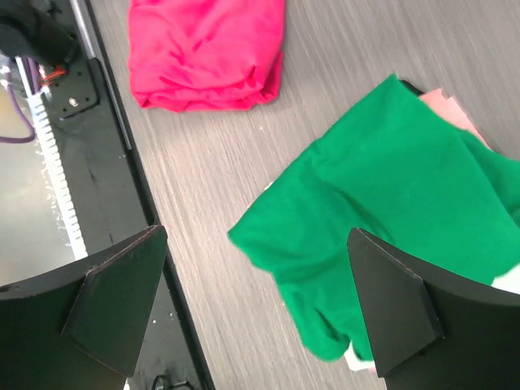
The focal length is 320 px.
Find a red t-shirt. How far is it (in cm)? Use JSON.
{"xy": [207, 53], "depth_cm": 38.2}
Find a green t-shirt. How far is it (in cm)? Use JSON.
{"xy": [390, 203], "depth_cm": 28.6}
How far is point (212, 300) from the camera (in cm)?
42.6
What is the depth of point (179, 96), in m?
0.398
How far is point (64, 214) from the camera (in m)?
0.468
